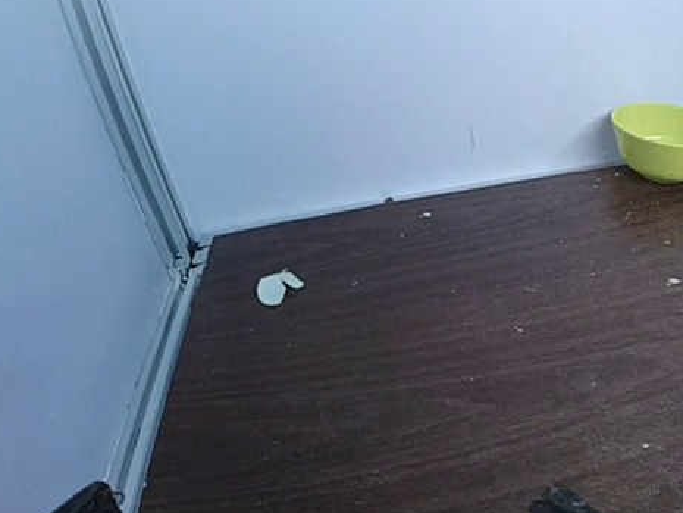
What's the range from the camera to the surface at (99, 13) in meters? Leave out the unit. 0.36
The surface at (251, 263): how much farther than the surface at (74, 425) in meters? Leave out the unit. 0.15
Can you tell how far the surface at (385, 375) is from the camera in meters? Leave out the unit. 0.29
